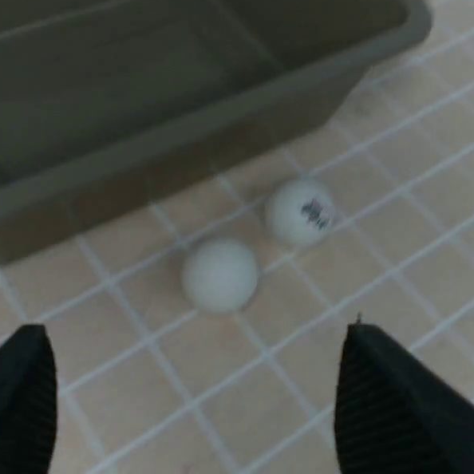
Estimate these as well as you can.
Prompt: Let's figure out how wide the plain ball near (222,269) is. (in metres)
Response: 0.040 m

